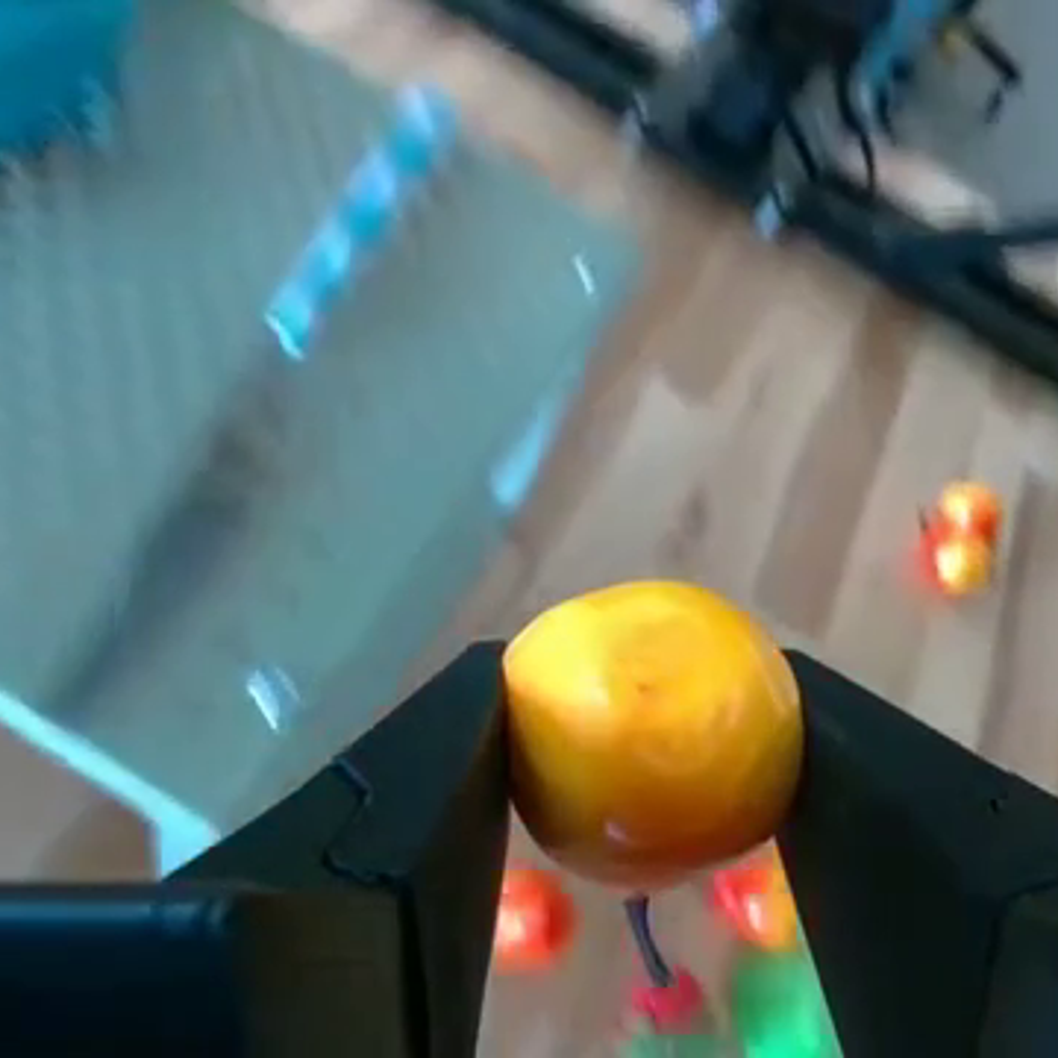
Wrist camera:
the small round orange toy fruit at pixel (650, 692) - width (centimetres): 2.7
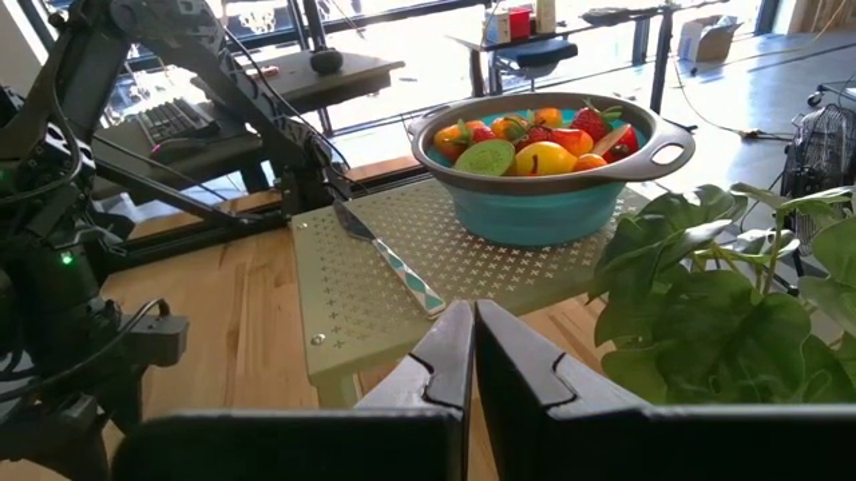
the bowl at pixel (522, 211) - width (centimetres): 17.4
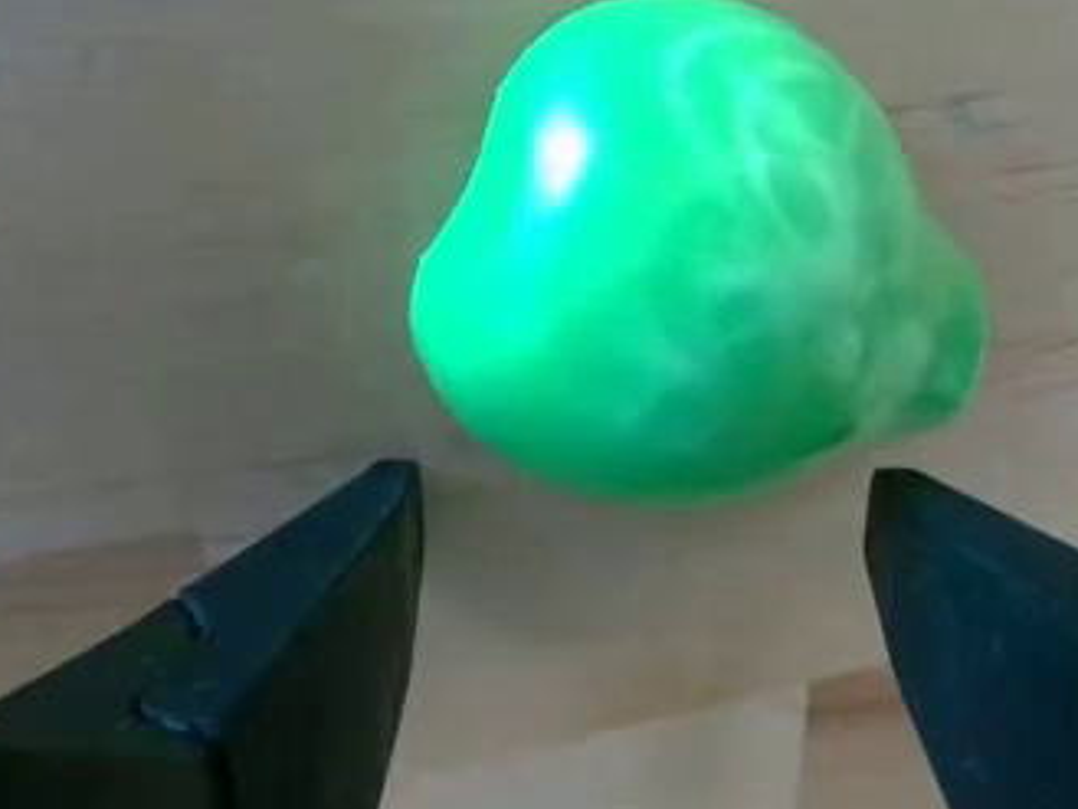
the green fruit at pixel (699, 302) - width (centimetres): 4.4
